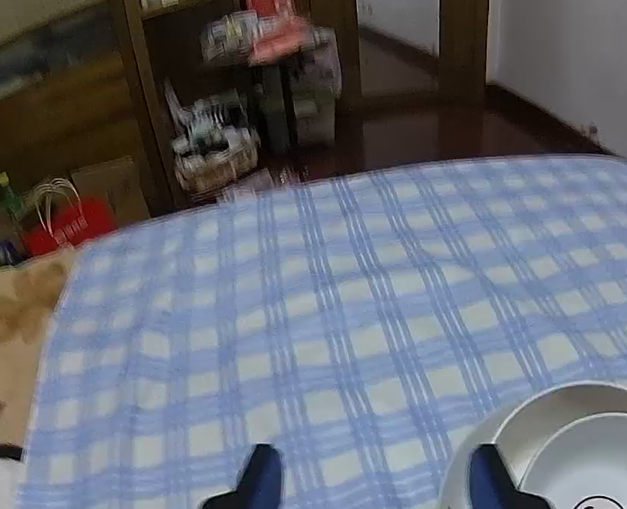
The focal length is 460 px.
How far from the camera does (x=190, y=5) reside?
131.9 centimetres

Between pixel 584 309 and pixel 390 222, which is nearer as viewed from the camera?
pixel 584 309

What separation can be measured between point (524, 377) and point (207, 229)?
1.317 feet

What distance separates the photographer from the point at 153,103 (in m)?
1.358

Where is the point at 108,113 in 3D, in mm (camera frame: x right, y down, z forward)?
(-674, -480, 1367)

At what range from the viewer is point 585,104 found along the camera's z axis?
5.056 ft

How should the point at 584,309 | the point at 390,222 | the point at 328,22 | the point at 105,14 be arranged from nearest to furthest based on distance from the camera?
the point at 584,309 → the point at 390,222 → the point at 105,14 → the point at 328,22

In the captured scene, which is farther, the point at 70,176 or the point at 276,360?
the point at 70,176

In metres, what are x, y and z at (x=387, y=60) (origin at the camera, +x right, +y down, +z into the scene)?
(0.337, -0.991, 2.174)

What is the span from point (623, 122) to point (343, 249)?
1.456 metres

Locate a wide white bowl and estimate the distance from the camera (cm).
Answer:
(576, 404), 23.9 cm

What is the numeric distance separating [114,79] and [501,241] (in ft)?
4.326

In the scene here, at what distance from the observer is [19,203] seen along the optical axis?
111.7cm

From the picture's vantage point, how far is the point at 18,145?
1349mm

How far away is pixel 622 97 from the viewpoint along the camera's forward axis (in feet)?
4.352

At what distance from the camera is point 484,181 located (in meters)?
0.577

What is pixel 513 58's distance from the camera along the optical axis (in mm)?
1956

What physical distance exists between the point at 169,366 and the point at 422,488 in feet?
0.813

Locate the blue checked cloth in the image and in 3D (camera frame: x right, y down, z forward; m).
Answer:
[384, 300], at (0.064, 0.041, 0.416)
